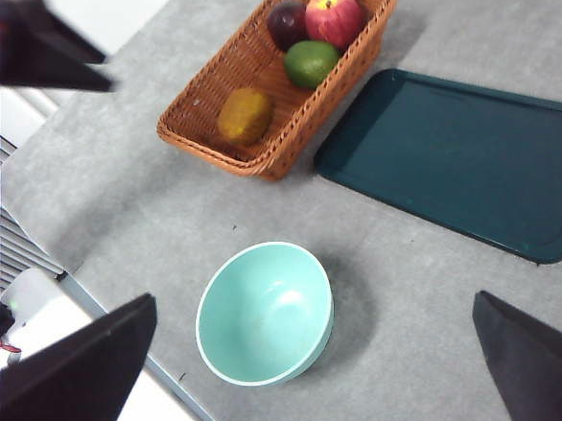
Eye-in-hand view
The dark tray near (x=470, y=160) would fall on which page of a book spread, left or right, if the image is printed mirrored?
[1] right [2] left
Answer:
2
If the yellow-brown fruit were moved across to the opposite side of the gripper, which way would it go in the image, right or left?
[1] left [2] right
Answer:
2
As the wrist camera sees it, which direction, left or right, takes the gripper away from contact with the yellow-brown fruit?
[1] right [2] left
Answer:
1
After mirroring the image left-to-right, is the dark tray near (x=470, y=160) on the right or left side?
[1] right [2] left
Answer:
2
